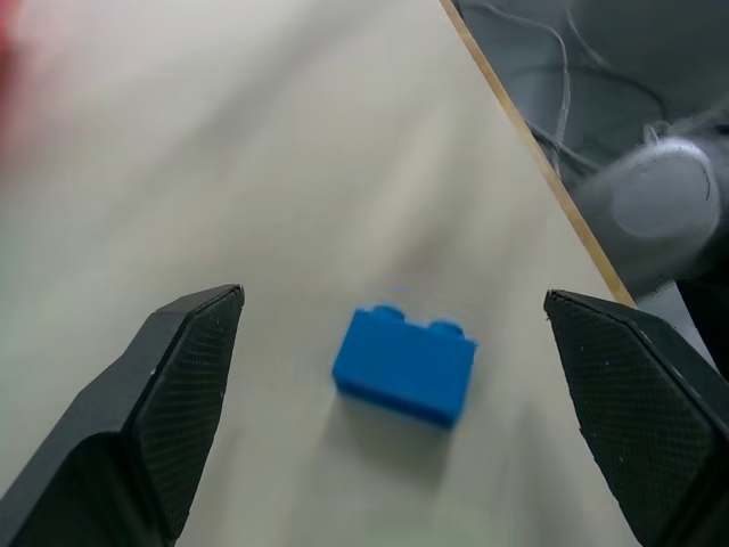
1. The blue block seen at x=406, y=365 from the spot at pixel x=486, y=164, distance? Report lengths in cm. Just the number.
8.6
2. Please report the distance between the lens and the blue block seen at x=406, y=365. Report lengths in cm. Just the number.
11.3
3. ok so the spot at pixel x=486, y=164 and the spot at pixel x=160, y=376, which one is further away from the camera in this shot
spot at pixel x=486, y=164
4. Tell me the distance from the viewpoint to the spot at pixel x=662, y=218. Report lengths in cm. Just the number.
26.2
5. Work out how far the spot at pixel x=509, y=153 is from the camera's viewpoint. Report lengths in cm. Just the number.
16.4
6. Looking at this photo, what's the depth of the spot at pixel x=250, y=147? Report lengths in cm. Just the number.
17.8
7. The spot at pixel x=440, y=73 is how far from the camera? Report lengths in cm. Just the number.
19.1
